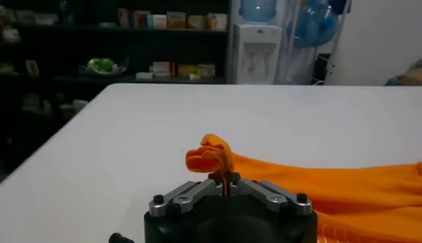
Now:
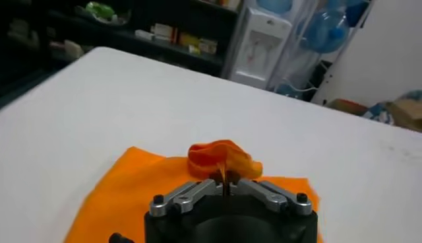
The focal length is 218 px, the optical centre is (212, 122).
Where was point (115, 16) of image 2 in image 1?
[114, 65]
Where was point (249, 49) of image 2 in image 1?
[247, 61]
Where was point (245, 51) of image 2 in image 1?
[243, 64]
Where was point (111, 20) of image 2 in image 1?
[112, 70]
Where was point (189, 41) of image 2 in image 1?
[188, 70]
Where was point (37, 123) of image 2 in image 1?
[70, 159]
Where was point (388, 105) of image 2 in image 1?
[400, 79]
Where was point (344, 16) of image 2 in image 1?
[329, 6]
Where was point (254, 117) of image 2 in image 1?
[279, 110]
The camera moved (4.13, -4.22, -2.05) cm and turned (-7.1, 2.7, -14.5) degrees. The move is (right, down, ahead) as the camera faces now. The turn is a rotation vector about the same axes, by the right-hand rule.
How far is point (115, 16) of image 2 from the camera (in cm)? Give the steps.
In image 1: (114, 65)
Lens distortion: small
With the camera's turn undone = (114, 65) rotated by (7.1, -2.7, 14.5) degrees = (119, 7)
Shift in y = 7 - 16 = -9 px, too small to triangulate
Depth by eye ≈ 154.0 cm
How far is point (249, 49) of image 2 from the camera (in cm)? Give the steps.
In image 1: (247, 61)
Lens distortion: small
With the camera's turn undone = (247, 61) rotated by (7.1, -2.7, 14.5) degrees = (256, 42)
Shift in x = 256 - 249 = 7 px, too small to triangulate
Depth by eye ≈ 154.9 cm
